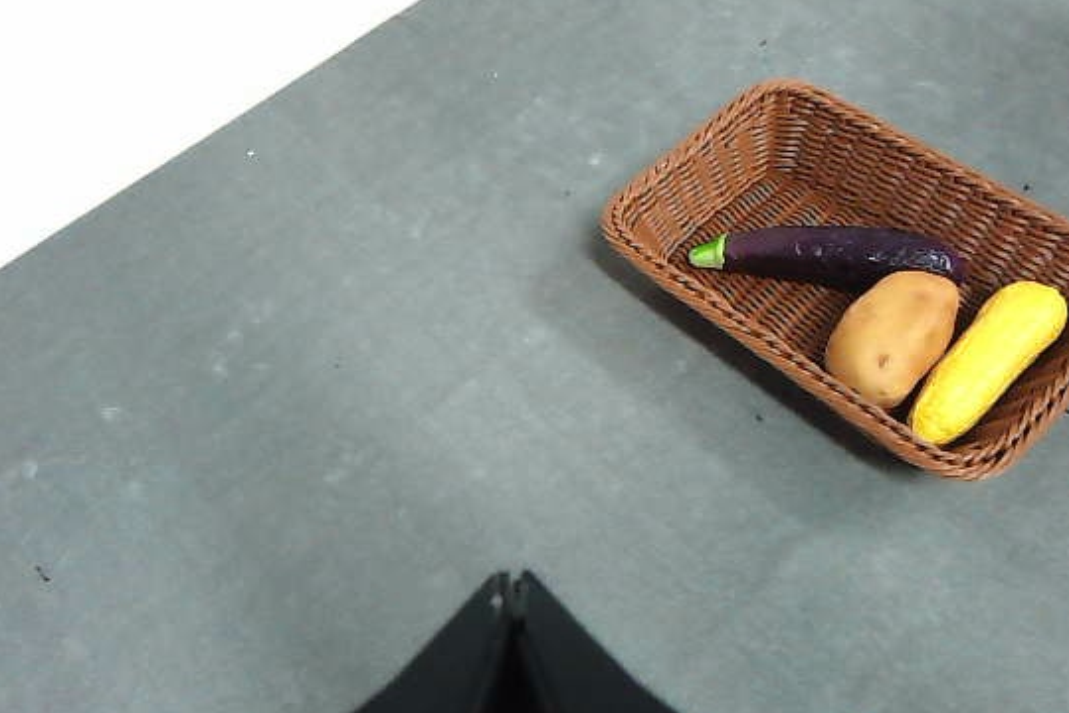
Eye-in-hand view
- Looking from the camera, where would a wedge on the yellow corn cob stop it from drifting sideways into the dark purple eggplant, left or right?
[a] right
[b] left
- b
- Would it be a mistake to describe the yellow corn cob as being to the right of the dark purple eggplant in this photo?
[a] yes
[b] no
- b
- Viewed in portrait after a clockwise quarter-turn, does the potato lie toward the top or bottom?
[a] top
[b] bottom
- b
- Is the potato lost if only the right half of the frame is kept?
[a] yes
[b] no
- b
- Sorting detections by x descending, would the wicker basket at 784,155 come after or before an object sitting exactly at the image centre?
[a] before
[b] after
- a
